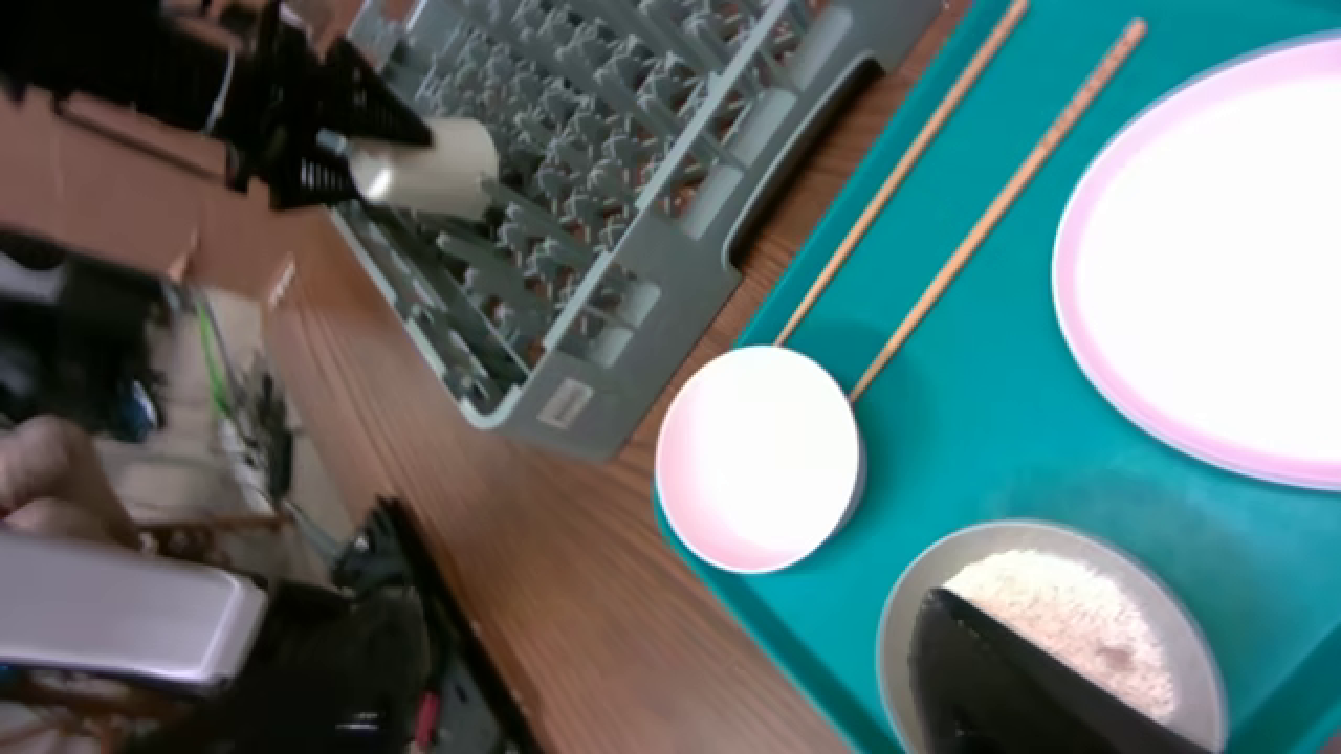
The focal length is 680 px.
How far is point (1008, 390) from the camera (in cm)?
33.8
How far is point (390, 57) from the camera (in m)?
0.70
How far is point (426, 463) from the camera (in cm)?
60.2
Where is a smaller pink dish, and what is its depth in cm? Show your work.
Location: (761, 457)
Edge pixels: (681, 537), (835, 383)
Span in pixels = √((835 - 681)² + (537 - 383)²) = 218 px
Physical span ≈ 12.0 cm
Distance from the camera = focal length · physical span / span in pixels = 680 · 12.0 / 218 = 37.4 cm
